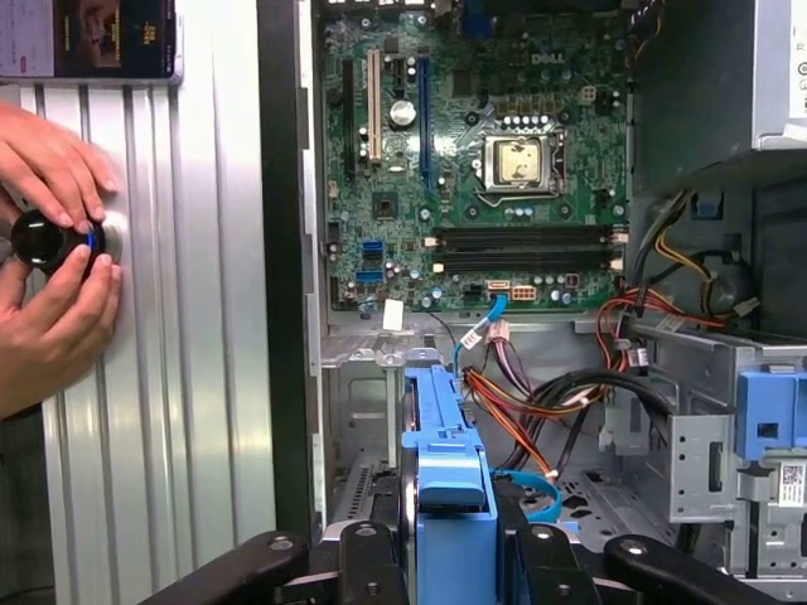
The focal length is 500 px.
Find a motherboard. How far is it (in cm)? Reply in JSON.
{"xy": [477, 131], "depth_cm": 40.4}
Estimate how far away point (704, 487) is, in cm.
27.4
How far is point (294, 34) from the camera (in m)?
0.25
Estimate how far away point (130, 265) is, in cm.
44.0
